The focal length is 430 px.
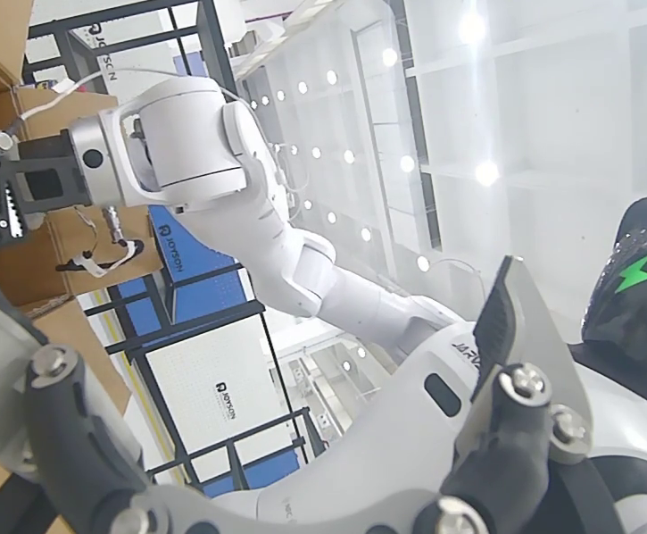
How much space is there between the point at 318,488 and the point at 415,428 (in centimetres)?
13.5

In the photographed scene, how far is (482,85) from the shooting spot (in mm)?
4000

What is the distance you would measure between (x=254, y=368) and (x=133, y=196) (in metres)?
3.426

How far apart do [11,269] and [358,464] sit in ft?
1.430

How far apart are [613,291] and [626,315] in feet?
0.118

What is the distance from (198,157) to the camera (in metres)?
0.338

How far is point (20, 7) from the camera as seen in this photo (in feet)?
1.207

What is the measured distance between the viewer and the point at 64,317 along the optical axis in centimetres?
37.5

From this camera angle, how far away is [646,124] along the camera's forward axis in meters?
2.866

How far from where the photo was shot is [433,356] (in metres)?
0.543

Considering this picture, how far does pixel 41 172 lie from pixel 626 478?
54.3 cm

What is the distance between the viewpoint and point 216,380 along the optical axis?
354.0 cm

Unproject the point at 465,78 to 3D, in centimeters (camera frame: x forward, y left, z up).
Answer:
(416.0, -139.4, 184.9)

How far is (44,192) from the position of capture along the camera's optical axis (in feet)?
0.876

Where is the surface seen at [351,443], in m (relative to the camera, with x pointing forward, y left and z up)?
(0.529, -0.033, -0.213)

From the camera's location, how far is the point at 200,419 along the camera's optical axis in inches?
141.43

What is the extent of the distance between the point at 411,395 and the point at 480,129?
4.253 meters

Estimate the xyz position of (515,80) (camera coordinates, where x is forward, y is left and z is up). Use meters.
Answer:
(3.655, -1.651, 1.596)
